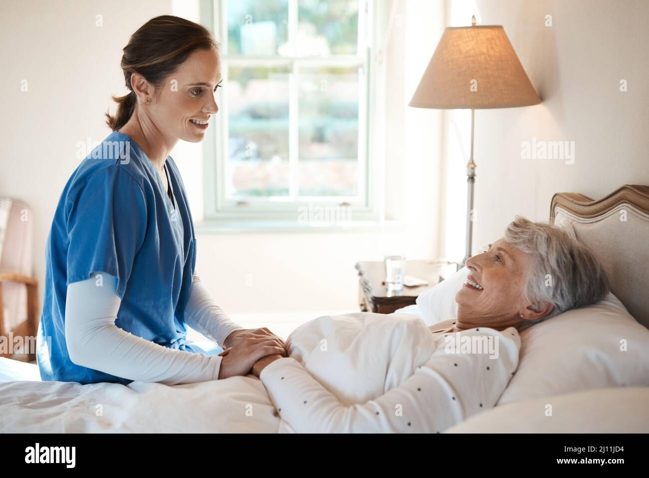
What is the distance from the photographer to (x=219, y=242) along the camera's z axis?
12.1 feet

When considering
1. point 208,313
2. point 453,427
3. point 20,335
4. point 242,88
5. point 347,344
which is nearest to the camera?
point 453,427

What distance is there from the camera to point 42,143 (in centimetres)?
349

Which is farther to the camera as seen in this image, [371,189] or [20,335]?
[371,189]

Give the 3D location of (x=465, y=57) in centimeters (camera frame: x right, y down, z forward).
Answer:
(46, -60, 209)

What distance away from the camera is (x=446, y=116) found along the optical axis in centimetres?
356

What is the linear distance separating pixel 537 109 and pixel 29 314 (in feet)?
9.01

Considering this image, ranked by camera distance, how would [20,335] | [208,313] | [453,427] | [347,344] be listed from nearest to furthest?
[453,427], [347,344], [208,313], [20,335]

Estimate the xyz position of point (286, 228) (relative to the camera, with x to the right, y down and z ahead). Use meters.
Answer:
(-0.22, -0.06, 3.68)

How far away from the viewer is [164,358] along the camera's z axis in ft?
4.23

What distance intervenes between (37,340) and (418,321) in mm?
903

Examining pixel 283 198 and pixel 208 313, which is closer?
pixel 208 313

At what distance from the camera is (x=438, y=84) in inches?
83.9

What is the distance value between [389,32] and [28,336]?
259cm

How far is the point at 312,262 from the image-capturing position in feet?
12.3

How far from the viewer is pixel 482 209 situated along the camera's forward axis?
282cm

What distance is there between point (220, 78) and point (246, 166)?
236 centimetres

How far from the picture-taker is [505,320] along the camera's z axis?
4.77 feet

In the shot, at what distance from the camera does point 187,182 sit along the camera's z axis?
12.2ft

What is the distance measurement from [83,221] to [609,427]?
3.26ft

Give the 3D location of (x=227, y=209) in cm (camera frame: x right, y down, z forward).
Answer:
(-59, -18, 389)

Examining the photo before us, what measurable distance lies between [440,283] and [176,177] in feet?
2.72
